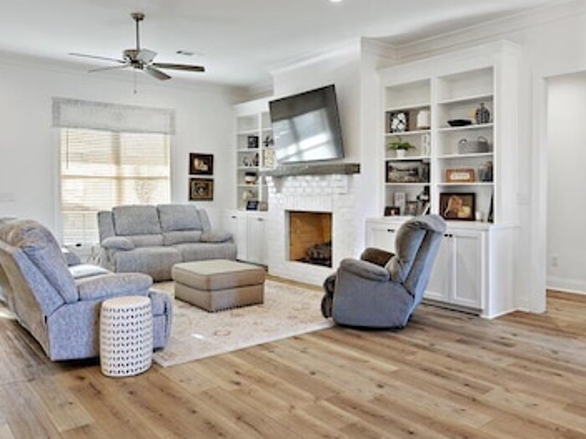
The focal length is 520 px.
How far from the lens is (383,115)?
19.9 feet

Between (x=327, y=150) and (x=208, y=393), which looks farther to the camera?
(x=327, y=150)

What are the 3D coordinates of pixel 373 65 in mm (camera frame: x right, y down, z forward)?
(974, -1834, 6048)

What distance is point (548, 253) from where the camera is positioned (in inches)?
237

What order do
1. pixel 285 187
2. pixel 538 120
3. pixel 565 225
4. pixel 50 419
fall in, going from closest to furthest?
pixel 50 419 < pixel 538 120 < pixel 565 225 < pixel 285 187

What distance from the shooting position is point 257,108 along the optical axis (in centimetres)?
836

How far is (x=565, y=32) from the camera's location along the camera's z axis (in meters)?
4.54

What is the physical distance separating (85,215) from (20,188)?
2.86 feet

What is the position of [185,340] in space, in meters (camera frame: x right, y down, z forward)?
(-0.84, 0.97, 4.38)

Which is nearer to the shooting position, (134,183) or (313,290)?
(313,290)

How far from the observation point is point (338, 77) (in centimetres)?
639

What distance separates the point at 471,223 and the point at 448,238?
29 cm

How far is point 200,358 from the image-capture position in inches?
155

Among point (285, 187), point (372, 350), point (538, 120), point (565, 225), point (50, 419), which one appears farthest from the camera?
point (285, 187)

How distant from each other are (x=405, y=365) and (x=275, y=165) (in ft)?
15.2

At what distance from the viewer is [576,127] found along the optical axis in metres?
5.71

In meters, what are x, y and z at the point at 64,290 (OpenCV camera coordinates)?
(-1.54, 0.48, 3.82)

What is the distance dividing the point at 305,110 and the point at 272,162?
156 cm

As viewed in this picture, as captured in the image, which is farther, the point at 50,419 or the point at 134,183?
the point at 134,183

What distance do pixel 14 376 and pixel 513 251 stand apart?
4.29 m

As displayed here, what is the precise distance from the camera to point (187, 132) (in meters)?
8.63

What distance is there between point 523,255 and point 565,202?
142 cm

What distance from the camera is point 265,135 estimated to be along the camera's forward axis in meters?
8.32
